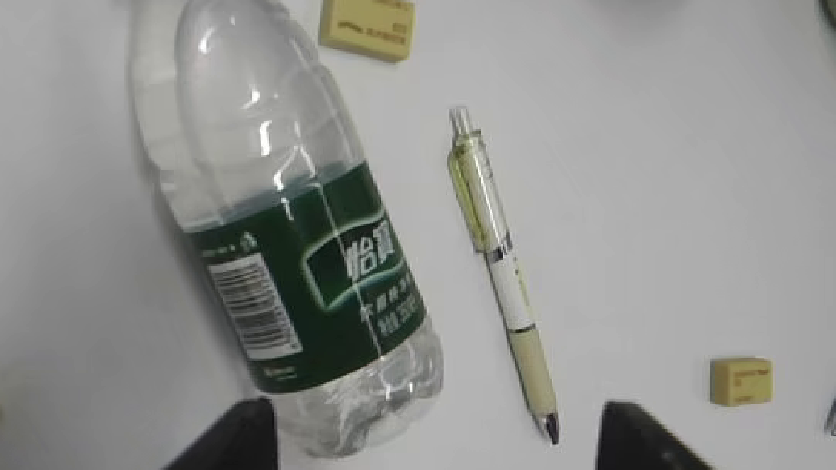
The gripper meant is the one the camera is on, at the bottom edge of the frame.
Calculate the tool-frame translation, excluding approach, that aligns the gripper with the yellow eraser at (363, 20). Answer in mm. The gripper should go 23 mm left and 53 mm up.
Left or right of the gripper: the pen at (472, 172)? Pretty sure it's right.
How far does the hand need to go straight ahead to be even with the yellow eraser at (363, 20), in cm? I'd say 17.2 cm.
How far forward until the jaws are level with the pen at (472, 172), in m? Roughly 0.181 m.
